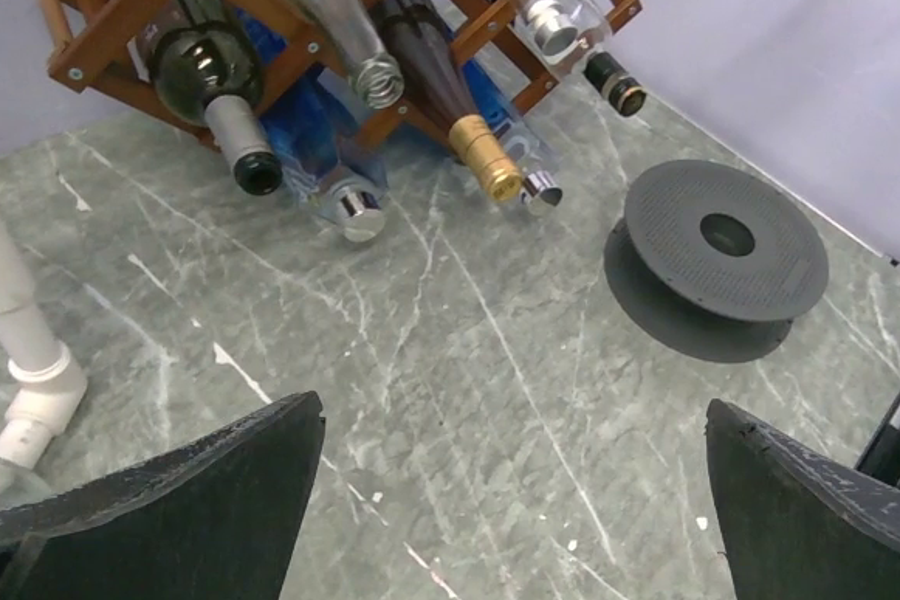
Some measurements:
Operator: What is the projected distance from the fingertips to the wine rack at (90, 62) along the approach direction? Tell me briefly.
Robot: Looks like 31.8 cm.
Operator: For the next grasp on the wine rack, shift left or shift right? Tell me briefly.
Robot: Left, I think.
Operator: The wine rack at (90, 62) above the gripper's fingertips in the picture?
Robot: Yes.
